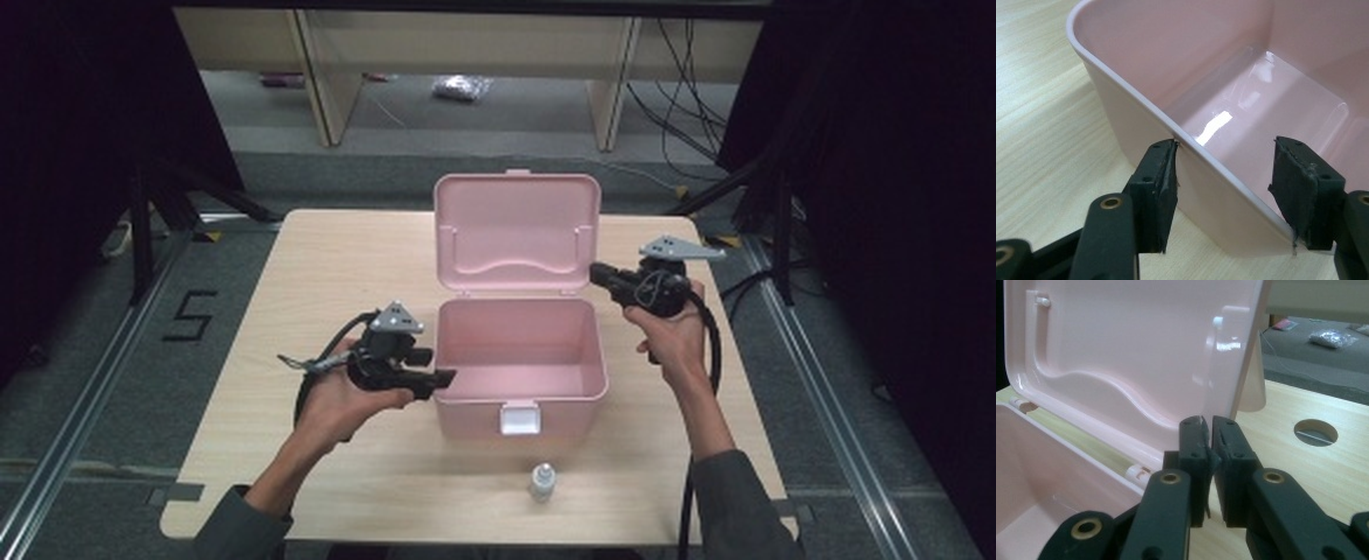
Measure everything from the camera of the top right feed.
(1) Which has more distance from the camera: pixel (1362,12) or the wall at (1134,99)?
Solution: pixel (1362,12)
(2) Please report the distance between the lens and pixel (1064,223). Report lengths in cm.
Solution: about 20.0 centimeters
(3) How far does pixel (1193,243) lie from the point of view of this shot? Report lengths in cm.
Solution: about 19.4 centimeters
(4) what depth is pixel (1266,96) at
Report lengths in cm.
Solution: about 26.4 centimeters
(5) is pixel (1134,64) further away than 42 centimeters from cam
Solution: no
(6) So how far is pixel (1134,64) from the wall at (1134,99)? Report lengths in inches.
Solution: about 3.9 inches
